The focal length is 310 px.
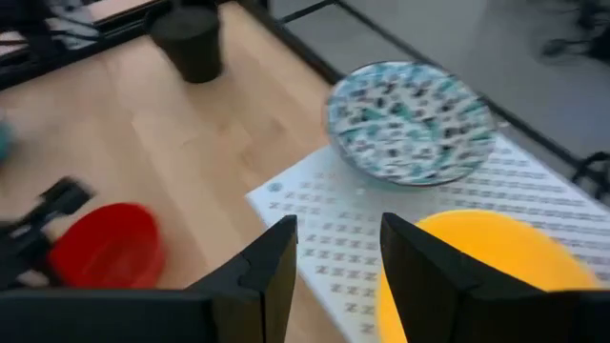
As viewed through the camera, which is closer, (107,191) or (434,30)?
(107,191)

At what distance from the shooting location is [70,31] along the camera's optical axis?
1.898 ft

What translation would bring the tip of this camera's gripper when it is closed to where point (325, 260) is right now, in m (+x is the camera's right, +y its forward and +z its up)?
(0.003, 0.115, -0.045)

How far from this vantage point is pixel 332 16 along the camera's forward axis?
2.063 meters

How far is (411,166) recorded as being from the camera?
0.252 m

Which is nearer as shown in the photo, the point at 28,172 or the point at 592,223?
the point at 592,223

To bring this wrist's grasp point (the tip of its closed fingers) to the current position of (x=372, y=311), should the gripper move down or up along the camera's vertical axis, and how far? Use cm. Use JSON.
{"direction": "down", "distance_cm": 7.3}

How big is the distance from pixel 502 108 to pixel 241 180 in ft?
5.298

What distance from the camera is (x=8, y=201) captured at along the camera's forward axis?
1.368ft

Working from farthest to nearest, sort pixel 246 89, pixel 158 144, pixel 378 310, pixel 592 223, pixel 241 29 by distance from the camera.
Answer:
pixel 241 29 > pixel 246 89 > pixel 158 144 > pixel 592 223 > pixel 378 310

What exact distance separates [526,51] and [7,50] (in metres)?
2.271

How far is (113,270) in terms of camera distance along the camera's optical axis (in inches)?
13.89

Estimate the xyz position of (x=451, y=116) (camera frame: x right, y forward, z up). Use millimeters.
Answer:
(117, 249, 46)

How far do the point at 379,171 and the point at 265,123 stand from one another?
268mm

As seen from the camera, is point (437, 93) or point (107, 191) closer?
point (437, 93)

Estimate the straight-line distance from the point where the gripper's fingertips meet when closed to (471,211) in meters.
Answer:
0.112

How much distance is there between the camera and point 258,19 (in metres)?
0.622

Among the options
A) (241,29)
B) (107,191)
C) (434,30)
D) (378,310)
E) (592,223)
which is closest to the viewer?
(378,310)

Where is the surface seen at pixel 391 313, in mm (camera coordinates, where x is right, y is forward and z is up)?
(45, 164, -75)

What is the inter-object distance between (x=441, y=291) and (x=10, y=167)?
0.603 m

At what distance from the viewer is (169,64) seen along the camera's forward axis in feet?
1.854

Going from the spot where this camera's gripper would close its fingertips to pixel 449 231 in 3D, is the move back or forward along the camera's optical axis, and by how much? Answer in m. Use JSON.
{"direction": "forward", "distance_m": 0.072}

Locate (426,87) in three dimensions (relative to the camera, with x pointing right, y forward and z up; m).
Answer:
(0.100, 0.255, 0.071)

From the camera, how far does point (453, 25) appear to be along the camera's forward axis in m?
1.959

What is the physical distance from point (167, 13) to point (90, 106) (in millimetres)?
202

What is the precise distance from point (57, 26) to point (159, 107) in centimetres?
28.5

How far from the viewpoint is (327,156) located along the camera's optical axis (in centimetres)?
27.2
